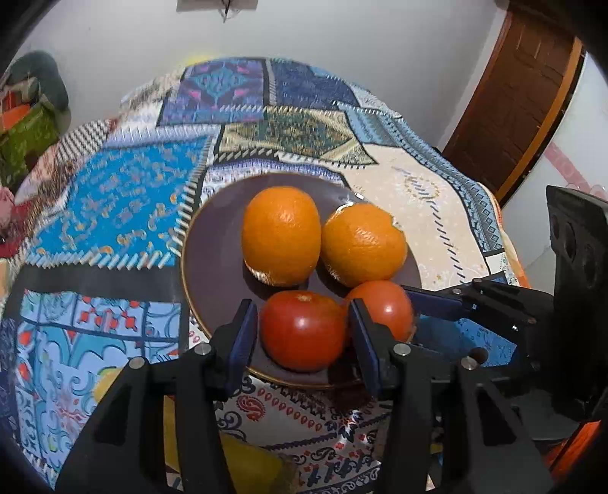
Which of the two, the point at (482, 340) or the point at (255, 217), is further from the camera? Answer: The point at (482, 340).
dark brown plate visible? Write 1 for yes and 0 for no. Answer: 1
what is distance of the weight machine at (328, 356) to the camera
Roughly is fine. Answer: Weight machine not visible.
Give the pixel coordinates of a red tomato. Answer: (303, 330)
